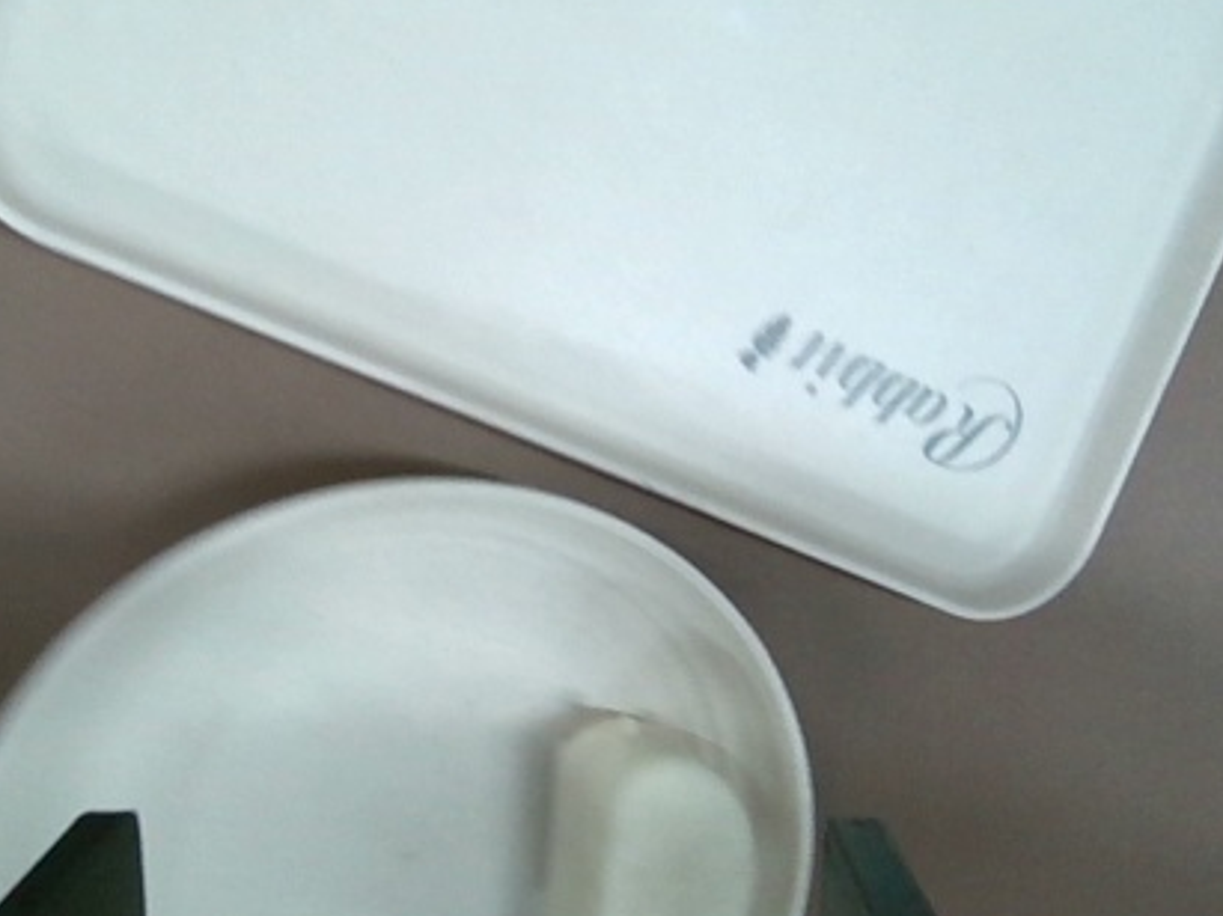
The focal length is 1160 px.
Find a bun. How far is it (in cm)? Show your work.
Position in the image: (644, 852)
Edge pixels: (546, 857), (757, 874)
Size in the image = sqrt((757 - 546)**2 + (874 - 857)**2) = 212 px
Physical size ~ 4.9 cm
Depth = focal length * physical size / size in the image = 1160 * 4.9 / 212 = 26.8 cm
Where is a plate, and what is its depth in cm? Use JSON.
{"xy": [275, 768], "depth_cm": 26.3}
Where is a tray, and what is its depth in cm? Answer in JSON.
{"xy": [638, 111], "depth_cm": 26.5}
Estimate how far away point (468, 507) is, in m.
0.25
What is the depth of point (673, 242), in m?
0.27
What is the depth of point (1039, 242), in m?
0.30
